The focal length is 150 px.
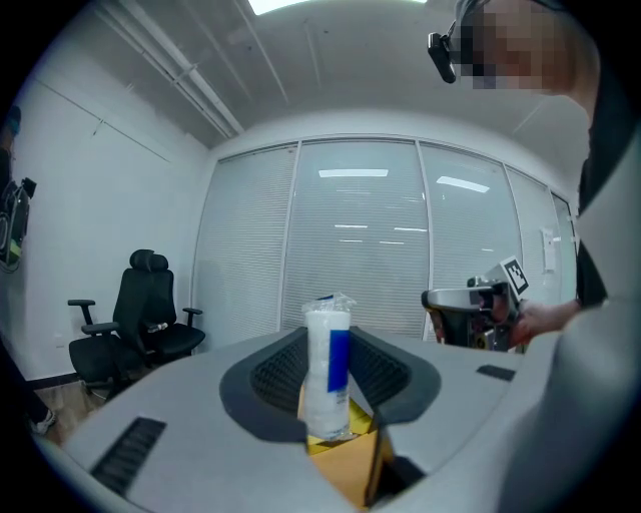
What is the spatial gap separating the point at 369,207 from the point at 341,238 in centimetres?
31.8

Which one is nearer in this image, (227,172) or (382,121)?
(382,121)

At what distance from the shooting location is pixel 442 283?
0.903 m

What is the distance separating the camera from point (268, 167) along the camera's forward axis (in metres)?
1.286

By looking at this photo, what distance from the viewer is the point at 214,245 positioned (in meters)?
1.286

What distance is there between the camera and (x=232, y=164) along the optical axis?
138.2 centimetres

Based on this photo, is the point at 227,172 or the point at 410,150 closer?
the point at 410,150

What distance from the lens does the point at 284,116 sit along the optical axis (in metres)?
1.323

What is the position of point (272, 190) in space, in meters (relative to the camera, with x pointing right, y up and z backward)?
(-0.430, 0.574, -1.239)

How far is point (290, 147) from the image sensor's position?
50.32 inches

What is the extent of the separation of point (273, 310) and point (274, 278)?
253 mm

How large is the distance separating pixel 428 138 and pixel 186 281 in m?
2.795

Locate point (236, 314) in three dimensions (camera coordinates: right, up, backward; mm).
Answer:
(-738, -509, -1170)

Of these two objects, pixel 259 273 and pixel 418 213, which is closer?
pixel 418 213

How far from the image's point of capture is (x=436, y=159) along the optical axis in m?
1.002

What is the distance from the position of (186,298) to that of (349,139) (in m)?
2.270

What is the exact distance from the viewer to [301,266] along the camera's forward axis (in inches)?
44.12
